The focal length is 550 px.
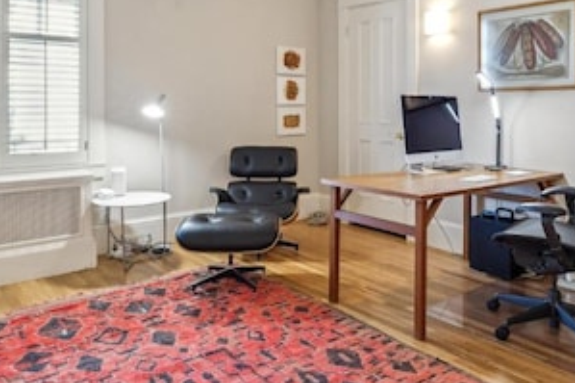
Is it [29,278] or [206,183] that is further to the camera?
[206,183]

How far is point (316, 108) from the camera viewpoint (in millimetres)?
5841

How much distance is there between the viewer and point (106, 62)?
14.6 feet

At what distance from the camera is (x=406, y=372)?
2.63 m

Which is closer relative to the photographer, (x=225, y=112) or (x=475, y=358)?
(x=475, y=358)

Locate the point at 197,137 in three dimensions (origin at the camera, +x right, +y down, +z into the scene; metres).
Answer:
(-0.81, -0.52, 5.04)

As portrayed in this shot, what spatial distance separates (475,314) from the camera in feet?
10.7

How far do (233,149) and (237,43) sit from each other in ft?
3.36

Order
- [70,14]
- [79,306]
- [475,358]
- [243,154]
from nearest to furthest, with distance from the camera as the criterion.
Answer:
[475,358] < [79,306] < [70,14] < [243,154]

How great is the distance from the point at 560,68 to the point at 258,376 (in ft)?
9.38

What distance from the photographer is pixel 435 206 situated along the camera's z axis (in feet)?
9.77

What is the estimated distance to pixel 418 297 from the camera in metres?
2.96

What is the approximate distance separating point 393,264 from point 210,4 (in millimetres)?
2817

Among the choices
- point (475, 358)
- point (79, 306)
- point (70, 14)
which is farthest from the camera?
point (70, 14)

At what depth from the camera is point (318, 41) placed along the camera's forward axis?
573 cm

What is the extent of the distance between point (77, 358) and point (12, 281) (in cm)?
148

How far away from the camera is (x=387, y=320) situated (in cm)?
323

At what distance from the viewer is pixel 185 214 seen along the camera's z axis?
16.5 ft

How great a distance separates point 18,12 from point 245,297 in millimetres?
2645

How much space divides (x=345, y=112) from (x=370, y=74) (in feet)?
1.68

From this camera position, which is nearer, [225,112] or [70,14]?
[70,14]

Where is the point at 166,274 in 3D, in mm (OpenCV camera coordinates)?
(-862, 571, 4154)

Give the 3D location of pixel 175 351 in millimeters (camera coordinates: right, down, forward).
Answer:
(-546, 777, 2922)
